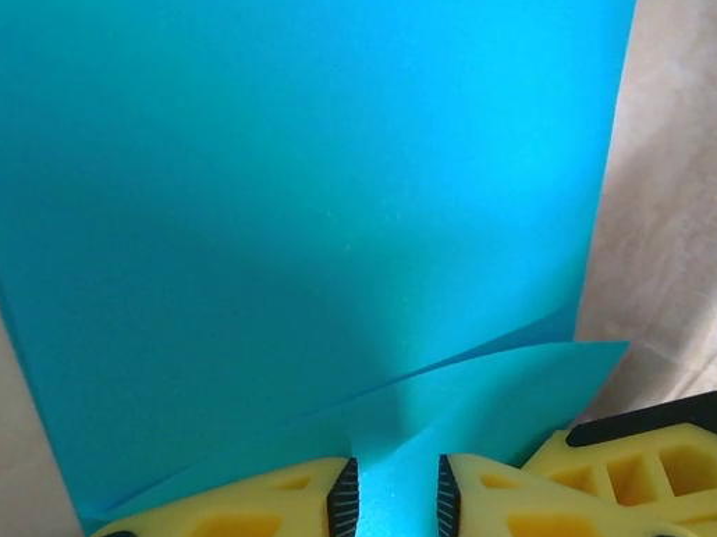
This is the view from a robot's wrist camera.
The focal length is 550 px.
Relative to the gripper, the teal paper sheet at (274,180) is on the left.
